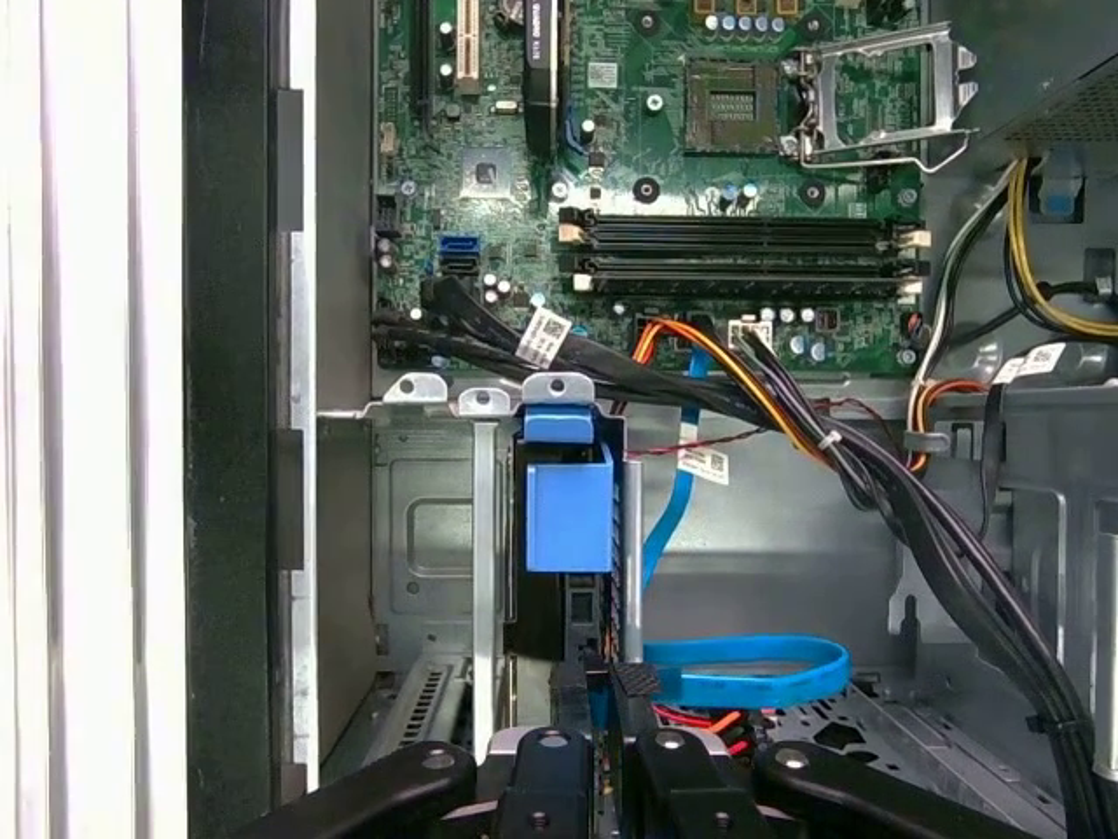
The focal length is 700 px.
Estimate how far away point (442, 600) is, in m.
0.32
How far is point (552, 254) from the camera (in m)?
0.31
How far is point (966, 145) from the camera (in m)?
0.29
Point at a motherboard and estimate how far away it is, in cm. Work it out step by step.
Location: (584, 158)
Edges: (374, 188), (919, 188)
Size in the image = 919 - 374 = 545 px
True size: about 24.5 cm
Depth = focal length * true size / size in the image = 700 * 24.5 / 545 = 31.5 cm
